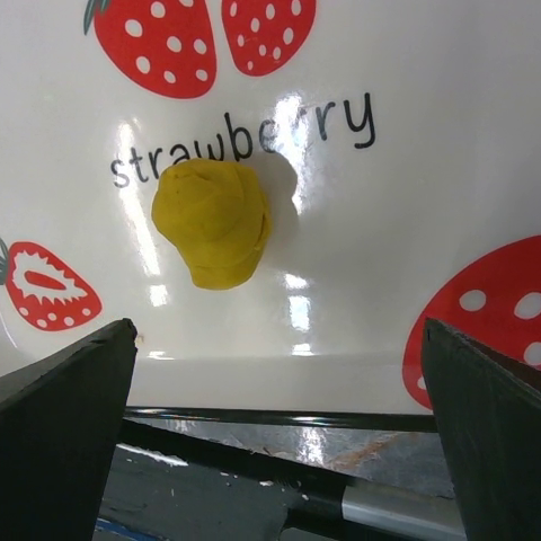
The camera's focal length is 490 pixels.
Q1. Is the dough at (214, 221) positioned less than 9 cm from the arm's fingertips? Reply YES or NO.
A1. YES

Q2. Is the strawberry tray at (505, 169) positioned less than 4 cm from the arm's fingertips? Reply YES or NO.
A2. NO

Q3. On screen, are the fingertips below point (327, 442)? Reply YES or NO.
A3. NO

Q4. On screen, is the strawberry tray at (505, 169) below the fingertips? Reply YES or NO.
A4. NO

